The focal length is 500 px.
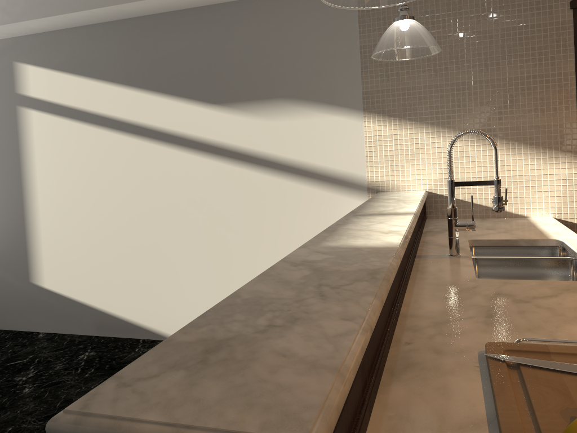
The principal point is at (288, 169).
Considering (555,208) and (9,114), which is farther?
(9,114)

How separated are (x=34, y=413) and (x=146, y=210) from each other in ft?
4.98

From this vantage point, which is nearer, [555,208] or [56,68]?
[555,208]

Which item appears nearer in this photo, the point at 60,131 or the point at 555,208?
the point at 555,208

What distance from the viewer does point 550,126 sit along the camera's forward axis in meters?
2.96

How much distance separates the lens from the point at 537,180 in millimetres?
2994

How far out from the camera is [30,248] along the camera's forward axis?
13.8 feet

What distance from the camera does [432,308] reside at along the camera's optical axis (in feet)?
4.73

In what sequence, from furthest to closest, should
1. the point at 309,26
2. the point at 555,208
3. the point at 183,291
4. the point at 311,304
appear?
the point at 183,291 > the point at 309,26 > the point at 555,208 > the point at 311,304

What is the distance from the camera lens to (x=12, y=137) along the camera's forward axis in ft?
13.8

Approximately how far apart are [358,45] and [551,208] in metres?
1.56

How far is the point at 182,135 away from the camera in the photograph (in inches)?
146

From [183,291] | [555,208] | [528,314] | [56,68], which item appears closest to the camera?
[528,314]

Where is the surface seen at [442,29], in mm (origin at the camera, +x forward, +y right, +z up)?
(3118, 966, 880)

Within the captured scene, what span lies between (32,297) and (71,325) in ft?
1.43

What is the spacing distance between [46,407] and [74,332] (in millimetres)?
1283

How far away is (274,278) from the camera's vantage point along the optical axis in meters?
1.16

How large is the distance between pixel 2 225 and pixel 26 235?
0.26m

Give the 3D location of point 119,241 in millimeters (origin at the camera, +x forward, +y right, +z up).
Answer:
(3929, -1333, -569)

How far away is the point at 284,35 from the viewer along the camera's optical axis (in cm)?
344

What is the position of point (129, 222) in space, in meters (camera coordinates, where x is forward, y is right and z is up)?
(3.89, -1.25, -0.42)

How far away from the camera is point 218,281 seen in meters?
3.68

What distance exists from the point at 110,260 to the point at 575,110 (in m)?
3.44
